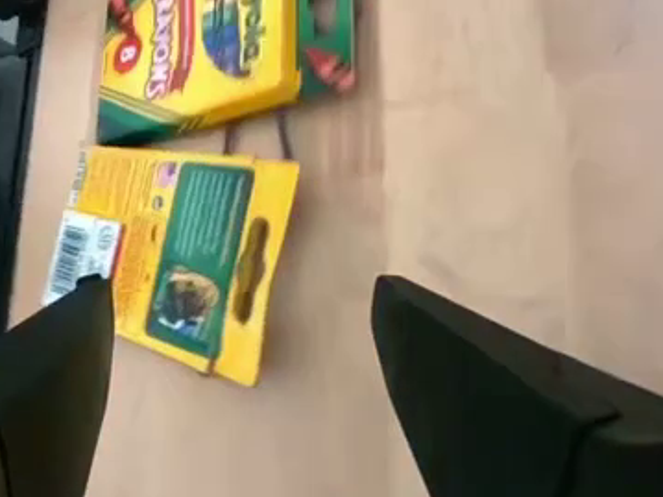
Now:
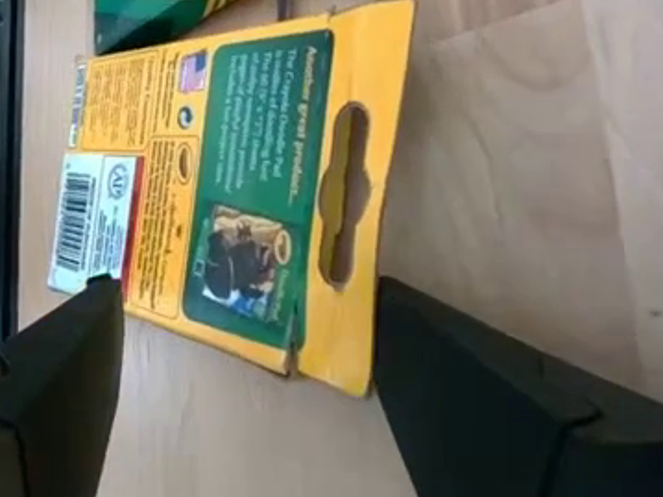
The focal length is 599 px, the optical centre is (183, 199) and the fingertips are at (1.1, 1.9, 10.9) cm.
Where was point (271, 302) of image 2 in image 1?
[202, 329]
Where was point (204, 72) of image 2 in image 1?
[173, 177]
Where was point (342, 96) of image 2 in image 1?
[255, 212]
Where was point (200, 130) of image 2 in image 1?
[167, 214]
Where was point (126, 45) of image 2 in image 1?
[119, 142]
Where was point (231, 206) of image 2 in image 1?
[184, 266]
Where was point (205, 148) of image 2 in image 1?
[170, 226]
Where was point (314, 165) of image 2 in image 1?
[236, 249]
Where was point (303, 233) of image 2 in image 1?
[225, 289]
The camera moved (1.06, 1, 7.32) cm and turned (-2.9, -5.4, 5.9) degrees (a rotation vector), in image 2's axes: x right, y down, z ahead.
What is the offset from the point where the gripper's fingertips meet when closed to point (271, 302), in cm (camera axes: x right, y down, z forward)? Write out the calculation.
Match in image 1: (202, 329)
Lens distortion: small
Without the rotation = (202, 329) rotated by (2.9, 5.4, -5.9) degrees = (270, 293)
Shift in y = 293 - 302 = -9 px, too small to triangulate
Depth ≈ 11.8 cm
Right of the camera = (x - centre x) * depth / focal length = (271 - 183) * 11.8 / 599 = 1.7 cm
Down from the camera = (y - centre y) * depth / focal length = (302 - 199) * 11.8 / 599 = 2.0 cm
From the fingertips = (right, down, depth) - fingertips = (1.7, 2.0, 11.8) - (1.1, 1.9, 10.9) = (0.6, 0.1, 0.9) cm
Between the fingers? maybe
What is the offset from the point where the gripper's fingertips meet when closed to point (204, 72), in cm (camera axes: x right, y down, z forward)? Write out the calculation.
Match in image 1: (173, 177)
Lens distortion: small
Without the rotation = (173, 177) rotated by (2.9, 5.4, -5.9) degrees = (226, 145)
Shift in y = 145 - 72 = 73 px
Pixels from centre = 145 - 199 = -54 px
Depth = (focal length * move down - pixels from centre * move ahead) / shift = (599 * 1 - (-54) * 7.32) / 73 = (599 - (-395.28)) / 73 = 994.28 / 73 = 13.6 cm
Right of the camera = (x - centre x) * depth / focal length = (204 - 183) * 13.6 / 599 = 0.5 cm
Down from the camera = (y - centre y) * depth / focal length = (72 - 199) * 13.6 / 599 = -2.9 cm
From the fingertips = (right, down, depth) - fingertips = (0.5, -2.9, 13.6) - (1.1, 1.9, 10.9) = (-0.6, -4.8, 2.7) cm
Between the fingers? no
